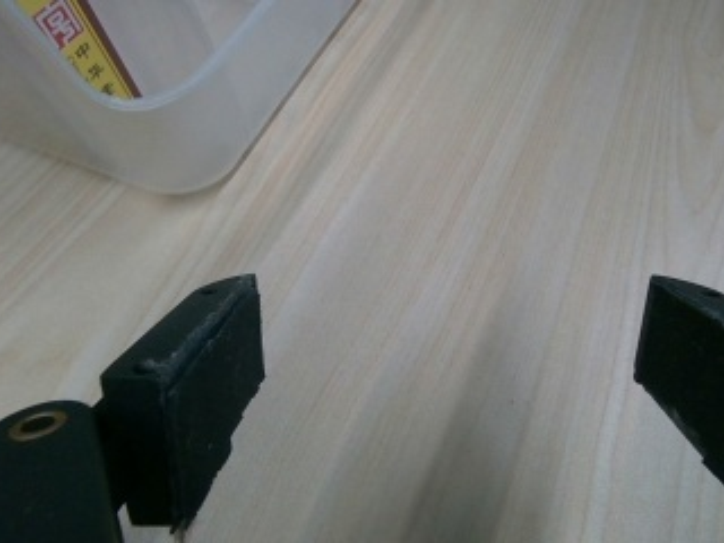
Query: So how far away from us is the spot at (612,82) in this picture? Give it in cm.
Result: ~20.3 cm.
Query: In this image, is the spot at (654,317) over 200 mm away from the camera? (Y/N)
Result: N.
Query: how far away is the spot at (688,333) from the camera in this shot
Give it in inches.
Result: ~3.1 in.
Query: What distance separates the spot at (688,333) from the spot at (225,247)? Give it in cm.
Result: ~14.0 cm.
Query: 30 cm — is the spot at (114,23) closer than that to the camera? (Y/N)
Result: Y.
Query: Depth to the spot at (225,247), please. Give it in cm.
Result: ~17.3 cm.
